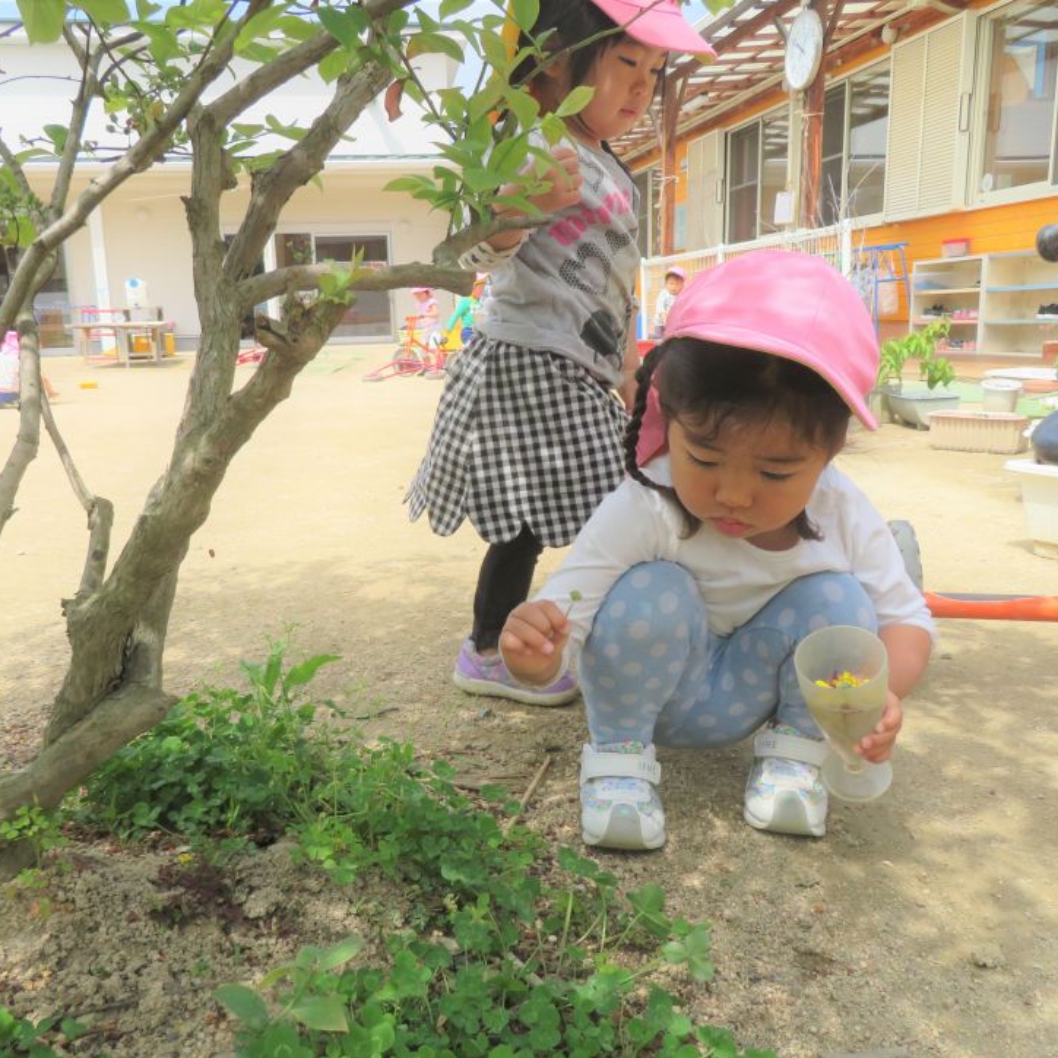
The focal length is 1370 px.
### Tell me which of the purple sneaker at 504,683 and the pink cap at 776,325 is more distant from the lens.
purple sneaker

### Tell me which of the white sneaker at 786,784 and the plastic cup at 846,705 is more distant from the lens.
white sneaker

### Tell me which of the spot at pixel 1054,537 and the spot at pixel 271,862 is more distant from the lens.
spot at pixel 1054,537

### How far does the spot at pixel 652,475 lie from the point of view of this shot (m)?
1.36

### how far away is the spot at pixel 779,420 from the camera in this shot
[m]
1.20

